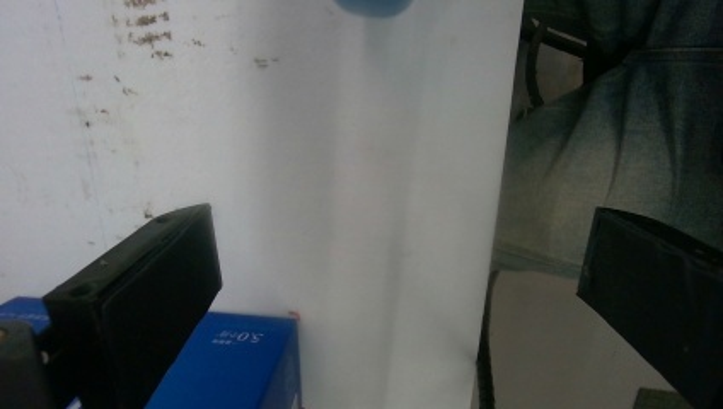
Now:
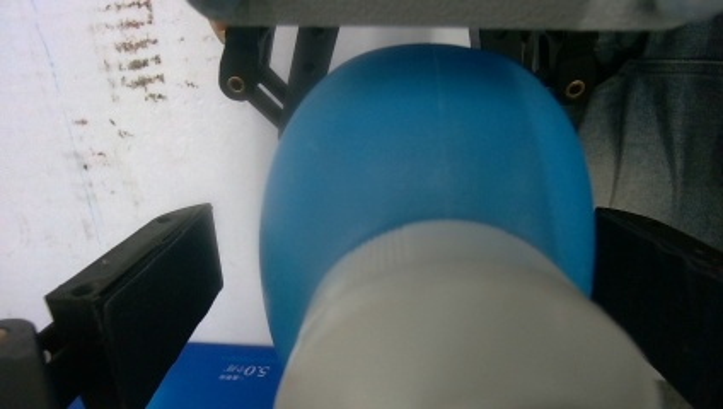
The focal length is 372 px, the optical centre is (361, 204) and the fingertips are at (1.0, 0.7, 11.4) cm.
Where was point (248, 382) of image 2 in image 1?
[240, 347]
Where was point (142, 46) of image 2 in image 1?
[151, 2]
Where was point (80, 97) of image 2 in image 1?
[86, 53]
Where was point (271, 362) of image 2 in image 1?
[266, 330]
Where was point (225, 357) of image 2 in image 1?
[219, 323]
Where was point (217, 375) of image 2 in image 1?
[210, 339]
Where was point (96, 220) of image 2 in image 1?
[95, 180]
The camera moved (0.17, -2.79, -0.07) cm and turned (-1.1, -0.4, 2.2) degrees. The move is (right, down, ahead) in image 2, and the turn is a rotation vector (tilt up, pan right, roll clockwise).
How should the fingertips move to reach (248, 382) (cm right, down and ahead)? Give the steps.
Same point in image 1: (240, 347)
Lens distortion: small
Without the rotation = (240, 347) rotated by (1.1, 0.4, -2.2) degrees = (249, 343)
Disparity in y = 343 - 382 = -39 px
Pixels from centre = 343 - 204 = 139 px
Depth = (focal length * move down - pixels from centre * move ahead) / disparity = (372 * (-2.79) - 139 * (-0.07)) / (-39) = (-1037.88 - (-9.73)) / (-39) = -1028.15 / (-39) = 26.4 cm
Right of the camera ~ -8.2 cm
Down from the camera ~ 12.7 cm
Offset = (right, down, depth) - fingertips = (-8.2, 12.7, 26.4) - (1.0, 0.7, 11.4) = (-9.2, 12.0, 15.0) cm
Between the fingers? no
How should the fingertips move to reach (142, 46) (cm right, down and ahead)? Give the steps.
Same point in image 1: (151, 2)
Lens distortion: small
Without the rotation = (151, 2) rotated by (1.1, 0.4, -2.2) degrees = (144, 2)
Disparity in y = 2 - 46 = -44 px
Pixels from centre = 2 - 204 = -202 px
Depth = (focal length * move down - pixels from centre * move ahead) / disparity = (372 * (-2.79) - (-202) * (-0.07)) / (-44) = (-1037.88 - 14.14) / (-44) = -1052.02 / (-44) = 23.9 cm
Right of the camera ~ -14.3 cm
Down from the camera ~ -10.3 cm
Offset = (right, down, depth) - fingertips = (-14.3, -10.3, 23.9) - (1.0, 0.7, 11.4) = (-15.3, -11.0, 12.5) cm
Between the fingers? no
